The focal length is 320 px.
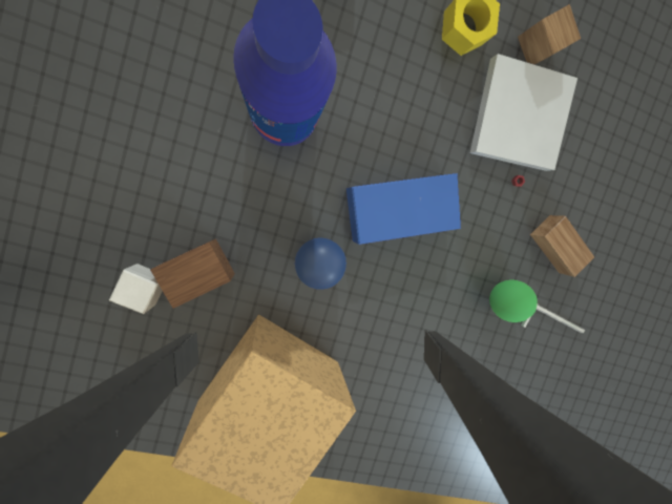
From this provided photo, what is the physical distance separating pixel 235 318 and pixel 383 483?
234mm

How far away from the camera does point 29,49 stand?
0.766 feet

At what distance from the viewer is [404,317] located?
0.314m

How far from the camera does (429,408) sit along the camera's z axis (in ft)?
1.096

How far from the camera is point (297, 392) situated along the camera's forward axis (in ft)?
0.738

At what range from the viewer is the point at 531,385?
352mm

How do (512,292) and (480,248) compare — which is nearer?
(512,292)

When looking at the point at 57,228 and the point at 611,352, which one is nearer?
the point at 57,228

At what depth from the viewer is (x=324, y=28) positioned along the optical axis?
26.5 cm

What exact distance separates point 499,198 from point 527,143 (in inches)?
2.14

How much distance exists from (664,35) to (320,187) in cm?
37.1

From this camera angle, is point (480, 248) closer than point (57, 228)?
No

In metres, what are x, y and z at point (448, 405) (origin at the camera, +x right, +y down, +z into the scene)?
(0.117, 0.160, 0.337)

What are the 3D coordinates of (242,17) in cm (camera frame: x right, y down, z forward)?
(-7.3, -18.3, 25.3)

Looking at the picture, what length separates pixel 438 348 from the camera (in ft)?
0.431

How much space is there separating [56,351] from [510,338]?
1.371 ft

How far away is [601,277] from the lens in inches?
13.64
